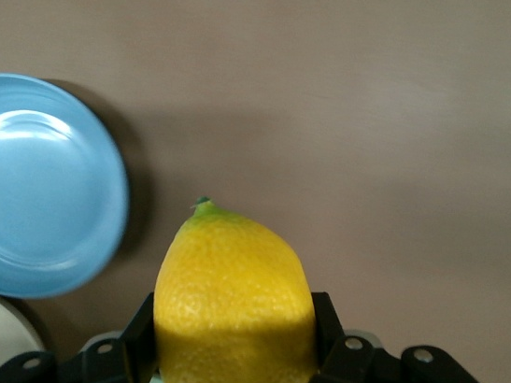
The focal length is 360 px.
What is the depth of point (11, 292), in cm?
32.4
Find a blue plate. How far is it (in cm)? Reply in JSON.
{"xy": [46, 205], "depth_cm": 33.0}
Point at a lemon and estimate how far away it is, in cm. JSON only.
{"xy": [234, 312], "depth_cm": 10.7}
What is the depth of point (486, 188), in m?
0.32
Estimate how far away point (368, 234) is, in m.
0.33
